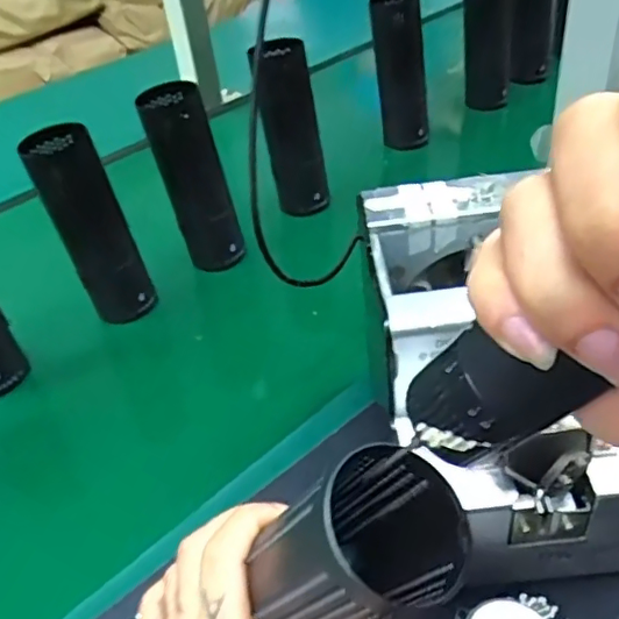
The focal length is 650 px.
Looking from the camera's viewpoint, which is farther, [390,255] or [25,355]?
[25,355]

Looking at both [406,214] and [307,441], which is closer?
[406,214]

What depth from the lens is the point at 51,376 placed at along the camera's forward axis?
22.26 inches

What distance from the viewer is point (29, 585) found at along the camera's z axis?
0.516m

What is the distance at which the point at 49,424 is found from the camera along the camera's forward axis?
55.8 cm

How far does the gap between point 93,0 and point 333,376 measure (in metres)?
1.724

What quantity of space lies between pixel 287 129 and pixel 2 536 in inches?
17.31

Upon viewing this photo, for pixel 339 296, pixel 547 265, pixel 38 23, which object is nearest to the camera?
pixel 547 265

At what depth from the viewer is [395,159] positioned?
0.778 metres

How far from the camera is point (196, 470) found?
593 mm

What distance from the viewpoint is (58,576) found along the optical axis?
0.527 m

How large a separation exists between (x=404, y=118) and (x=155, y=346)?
1.333 feet

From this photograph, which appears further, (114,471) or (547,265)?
(114,471)

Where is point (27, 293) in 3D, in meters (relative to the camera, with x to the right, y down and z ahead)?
(-0.243, -0.014, 0.558)

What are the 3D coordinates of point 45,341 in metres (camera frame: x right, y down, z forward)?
(-0.230, 0.028, 0.565)

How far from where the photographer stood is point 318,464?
0.434 meters

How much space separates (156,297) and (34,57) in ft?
5.178

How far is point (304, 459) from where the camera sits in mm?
432

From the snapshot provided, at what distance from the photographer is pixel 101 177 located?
0.523 m

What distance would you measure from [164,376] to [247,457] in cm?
10.9

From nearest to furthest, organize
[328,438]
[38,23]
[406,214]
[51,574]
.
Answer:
[406,214], [328,438], [51,574], [38,23]

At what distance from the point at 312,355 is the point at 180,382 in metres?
0.130

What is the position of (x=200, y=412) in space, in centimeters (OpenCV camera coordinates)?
(-10.2, 9.6, 60.7)
